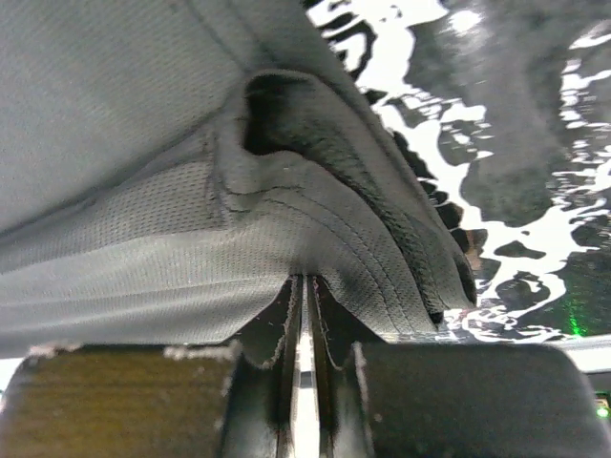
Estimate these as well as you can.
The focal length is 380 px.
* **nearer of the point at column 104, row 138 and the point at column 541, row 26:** The point at column 541, row 26
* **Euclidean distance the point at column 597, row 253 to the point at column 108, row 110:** 15.0 cm
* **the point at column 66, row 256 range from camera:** 13.7 cm
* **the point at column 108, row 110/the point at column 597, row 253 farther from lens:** The point at column 597, row 253
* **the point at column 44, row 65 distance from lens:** 8.3 cm
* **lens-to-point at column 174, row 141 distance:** 10.0 cm
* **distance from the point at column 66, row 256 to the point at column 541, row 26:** 15.6 cm
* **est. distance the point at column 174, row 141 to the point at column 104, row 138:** 1.9 cm
